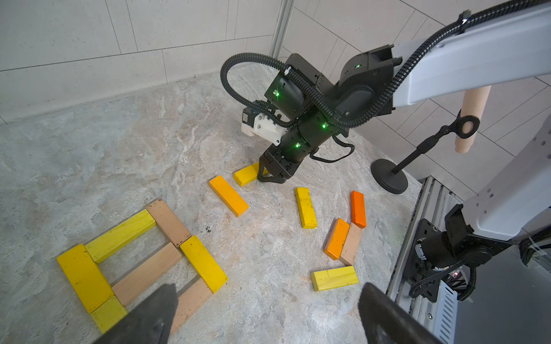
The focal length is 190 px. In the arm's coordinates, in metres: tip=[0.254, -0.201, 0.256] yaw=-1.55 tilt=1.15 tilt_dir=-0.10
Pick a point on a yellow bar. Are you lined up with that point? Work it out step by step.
Yellow bar: pixel (87, 280)
Going straight down, the gripper lands at: (223, 323)
Error right in the image ≈ -0.187 m
Error up in the image ≈ 0.041 m
Image right, in the arm's axes = (cos(yaw), sin(yaw)) = (cos(-1.55), sin(-1.55)) = (0.021, -1.000)
Image up, in the arm's axes = (-sin(yaw), cos(yaw)) = (1.000, 0.021)
Move = error right * image right + error up * image up = -0.187 * (0.021, -1.000) + 0.041 * (1.000, 0.021) = (0.037, 0.188) m
Target = tip + move = (0.254, -0.201) + (0.037, 0.188) = (0.291, -0.013) m
Length of the move = sqrt(0.037^2 + 0.188^2) = 0.192 m
Lined up (within 0.02 m)? 0.192 >= 0.02, so no
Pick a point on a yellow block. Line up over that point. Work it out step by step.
Yellow block: pixel (113, 240)
Going straight down, the gripper lands at: (223, 323)
Error right in the image ≈ -0.176 m
Error up in the image ≈ 0.093 m
Image right, in the arm's axes = (cos(yaw), sin(yaw)) = (cos(-1.55), sin(-1.55)) = (0.021, -1.000)
Image up, in the arm's axes = (-sin(yaw), cos(yaw)) = (1.000, 0.021)
Move = error right * image right + error up * image up = -0.176 * (0.021, -1.000) + 0.093 * (1.000, 0.021) = (0.089, 0.178) m
Target = tip + move = (0.254, -0.201) + (0.089, 0.178) = (0.343, -0.023) m
Length of the move = sqrt(0.089^2 + 0.178^2) = 0.199 m
Lined up already (within 0.02 m)? 0.199 >= 0.02, so no
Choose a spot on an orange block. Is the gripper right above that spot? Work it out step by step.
Orange block: pixel (339, 231)
Going straight down, the gripper lands at: (223, 323)
Error right in the image ≈ 0.223 m
Error up in the image ≈ 0.151 m
Image right, in the arm's axes = (cos(yaw), sin(yaw)) = (cos(-1.55), sin(-1.55)) = (0.021, -1.000)
Image up, in the arm's axes = (-sin(yaw), cos(yaw)) = (1.000, 0.021)
Move = error right * image right + error up * image up = 0.223 * (0.021, -1.000) + 0.151 * (1.000, 0.021) = (0.156, -0.220) m
Target = tip + move = (0.254, -0.201) + (0.156, -0.220) = (0.410, -0.421) m
Length of the move = sqrt(0.156^2 + (-0.220)^2) = 0.270 m
Lined up (within 0.02 m)? 0.270 >= 0.02, so no
